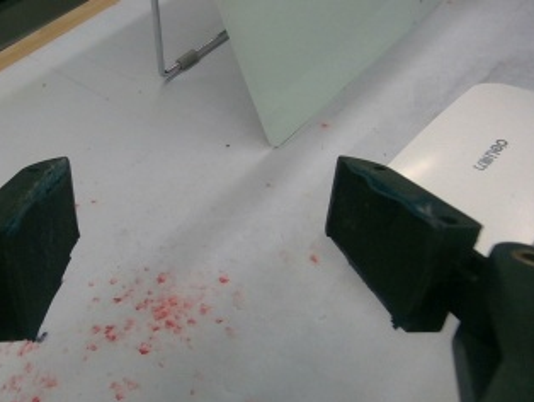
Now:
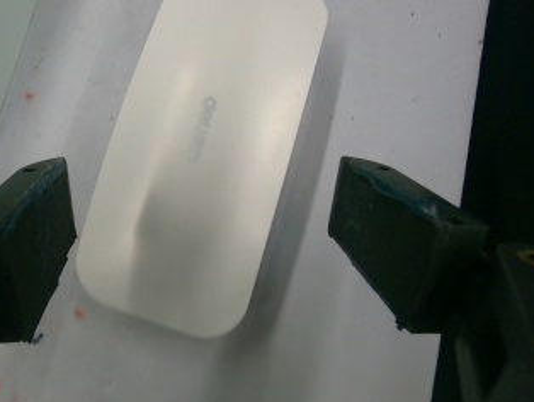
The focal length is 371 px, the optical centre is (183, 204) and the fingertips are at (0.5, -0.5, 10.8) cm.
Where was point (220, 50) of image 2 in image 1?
[513, 119]
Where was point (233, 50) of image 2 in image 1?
[525, 121]
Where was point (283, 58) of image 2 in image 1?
out of view
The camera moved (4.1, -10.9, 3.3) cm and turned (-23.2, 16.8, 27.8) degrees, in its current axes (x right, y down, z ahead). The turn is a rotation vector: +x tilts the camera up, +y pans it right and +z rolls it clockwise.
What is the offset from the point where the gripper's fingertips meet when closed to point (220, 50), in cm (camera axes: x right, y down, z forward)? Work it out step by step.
In image 1: (513, 119)
Lens distortion: small
Corrected for the turn = (513, 119) rotated by (23.2, -16.8, -27.8) degrees = (301, -168)
Parallax in y = -168 − 50 = -218 px
Pixels from centre = -168 − 204 = -372 px
Depth = (focal length × move down − pixels from centre × move ahead) ÷ parallax = (371 × (-10.9) − (-372) × 3.3) ÷ (-218) = (-4043.9 − (-1227.6)) ÷ (-218) = -2816.3 ÷ (-218) = 12.9 cm
Right of the camera = (x − centre x) × depth ÷ focal length = (220 − 183) × 12.9 ÷ 371 = 1.3 cm
Down from the camera = (y − centre y) × depth ÷ focal length = (50 − 204) × 12.9 ÷ 371 = -5.4 cm
Offset = (right, down, depth) − fingertips = (1.3, -5.4, 12.9) − (0.5, -0.5, 10.8) = (0.8, -4.9, 2.1) cm
If I closed now, would that point be between the fingertips? no
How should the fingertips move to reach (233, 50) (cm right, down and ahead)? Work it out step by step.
In image 1: (525, 121)
Lens distortion: small
Corrected for the turn = (525, 121) rotated by (23.2, -16.8, -27.8) degrees = (312, -170)
Parallax in y = -170 − 50 = -220 px
Pixels from centre = -170 − 204 = -374 px
Depth = (focal length × move down − pixels from centre × move ahead) ÷ parallax = (371 × (-10.9) − (-374) × 3.3) ÷ (-220) = (-4043.9 − (-1234.2)) ÷ (-220) = -2809.7 ÷ (-220) = 12.8 cm
Right of the camera = (x − centre x) × depth ÷ focal length = (233 − 183) × 12.8 ÷ 371 = 1.7 cm
Down from the camera = (y − centre y) × depth ÷ focal length = (50 − 204) × 12.8 ÷ 371 = -5.3 cm
Offset = (right, down, depth) − fingertips = (1.7, -5.3, 12.8) − (0.5, -0.5, 10.8) = (1.2, -4.8, 2.0) cm
If I closed now, would that point be between the fingertips? no
